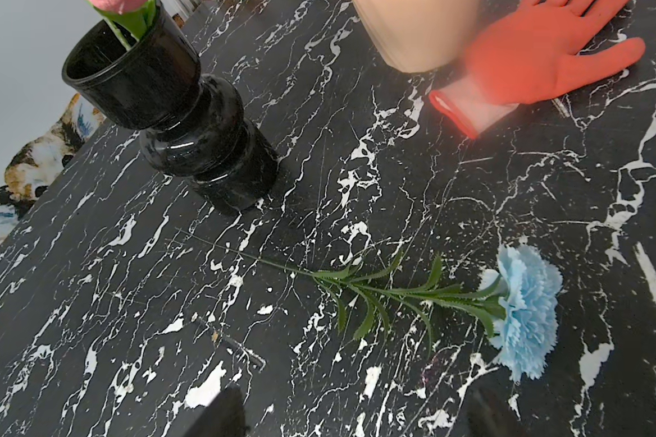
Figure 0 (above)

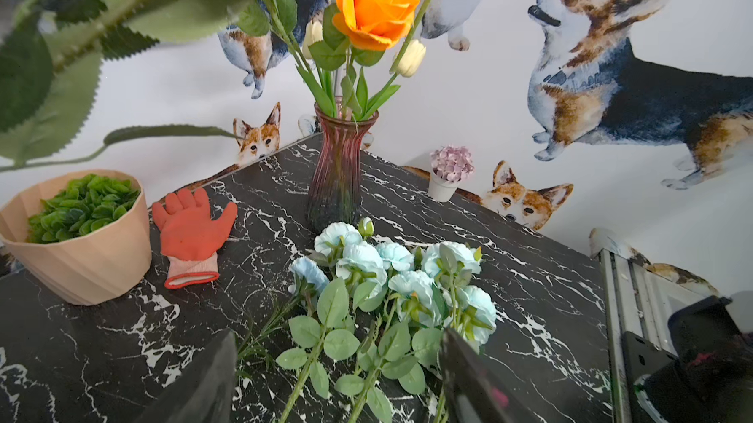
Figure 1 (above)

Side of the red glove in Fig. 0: right.
